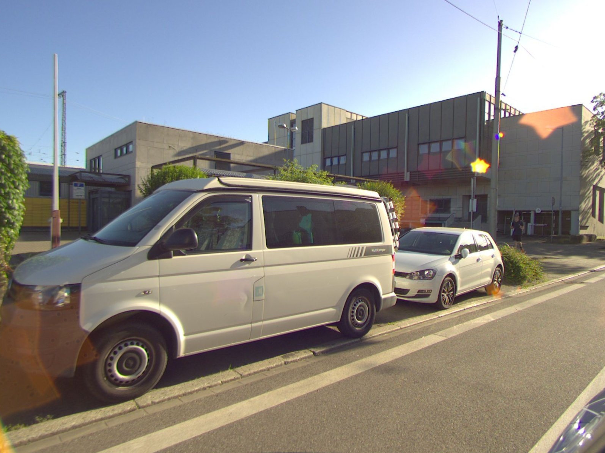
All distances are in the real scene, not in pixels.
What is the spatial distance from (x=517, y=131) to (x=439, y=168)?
782cm

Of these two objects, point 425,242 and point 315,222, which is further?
point 425,242

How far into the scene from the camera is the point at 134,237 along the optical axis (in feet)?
11.0

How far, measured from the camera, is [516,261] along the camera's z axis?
1071 centimetres

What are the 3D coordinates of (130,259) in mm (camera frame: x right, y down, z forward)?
(-1490, 275, 3202)

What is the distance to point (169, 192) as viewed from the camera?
400 cm

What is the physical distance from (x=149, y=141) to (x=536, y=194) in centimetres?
3437

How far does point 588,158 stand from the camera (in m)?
34.3

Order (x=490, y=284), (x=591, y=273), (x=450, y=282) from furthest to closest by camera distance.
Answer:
(x=591, y=273), (x=490, y=284), (x=450, y=282)

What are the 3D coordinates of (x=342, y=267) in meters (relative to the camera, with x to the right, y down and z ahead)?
(0.50, 0.50, 4.81)

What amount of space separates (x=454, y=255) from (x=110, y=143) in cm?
2547

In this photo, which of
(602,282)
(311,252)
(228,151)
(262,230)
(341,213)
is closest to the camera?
(262,230)

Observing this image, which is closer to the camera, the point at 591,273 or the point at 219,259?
the point at 219,259

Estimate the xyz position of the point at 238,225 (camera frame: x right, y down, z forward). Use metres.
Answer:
(-0.77, -0.01, 4.44)

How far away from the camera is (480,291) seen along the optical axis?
879 centimetres

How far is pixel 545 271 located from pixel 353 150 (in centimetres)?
3765

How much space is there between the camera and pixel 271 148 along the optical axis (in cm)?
2886

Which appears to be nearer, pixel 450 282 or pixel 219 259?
pixel 219 259

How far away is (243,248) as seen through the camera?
12.8 ft

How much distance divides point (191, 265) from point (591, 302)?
8052mm

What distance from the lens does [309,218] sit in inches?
178

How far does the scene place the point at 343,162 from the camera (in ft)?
161

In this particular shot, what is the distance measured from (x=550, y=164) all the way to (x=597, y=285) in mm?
30627
